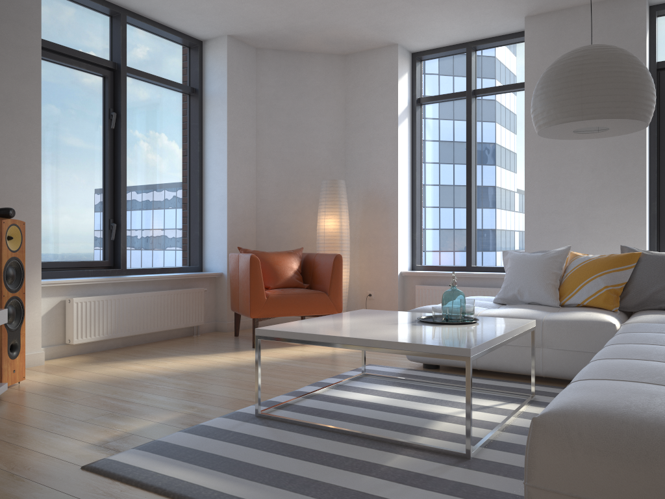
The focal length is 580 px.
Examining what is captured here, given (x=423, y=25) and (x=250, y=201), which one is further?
(x=250, y=201)

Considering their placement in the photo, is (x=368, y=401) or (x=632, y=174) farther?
(x=632, y=174)

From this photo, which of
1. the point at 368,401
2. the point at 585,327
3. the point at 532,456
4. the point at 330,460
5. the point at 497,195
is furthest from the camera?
the point at 497,195

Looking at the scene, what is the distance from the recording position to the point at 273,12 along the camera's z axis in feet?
17.2

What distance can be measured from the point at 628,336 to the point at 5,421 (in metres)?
3.01

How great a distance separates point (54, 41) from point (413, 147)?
3603 mm

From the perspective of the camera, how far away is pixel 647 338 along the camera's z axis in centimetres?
259

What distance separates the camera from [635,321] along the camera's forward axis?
10.8 ft

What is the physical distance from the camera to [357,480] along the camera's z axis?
205cm

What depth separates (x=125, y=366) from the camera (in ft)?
13.5

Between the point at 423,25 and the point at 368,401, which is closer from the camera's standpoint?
the point at 368,401

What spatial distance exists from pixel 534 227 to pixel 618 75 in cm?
270

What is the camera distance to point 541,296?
4097mm

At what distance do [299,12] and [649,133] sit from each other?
331cm

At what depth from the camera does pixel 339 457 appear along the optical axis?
227 centimetres

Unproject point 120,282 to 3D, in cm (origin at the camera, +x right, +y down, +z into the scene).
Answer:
(-181, 28, 491)

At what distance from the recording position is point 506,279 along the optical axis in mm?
4337

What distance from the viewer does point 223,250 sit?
583 cm

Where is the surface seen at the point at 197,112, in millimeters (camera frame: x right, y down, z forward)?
(-1401, -1414, 5957)

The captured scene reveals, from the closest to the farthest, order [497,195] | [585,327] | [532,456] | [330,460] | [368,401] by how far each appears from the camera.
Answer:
[532,456]
[330,460]
[368,401]
[585,327]
[497,195]

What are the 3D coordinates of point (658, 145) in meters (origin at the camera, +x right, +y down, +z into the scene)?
(2.93, -0.94, 5.18)

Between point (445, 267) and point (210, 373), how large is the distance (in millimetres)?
3119

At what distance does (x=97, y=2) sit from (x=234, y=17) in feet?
3.90
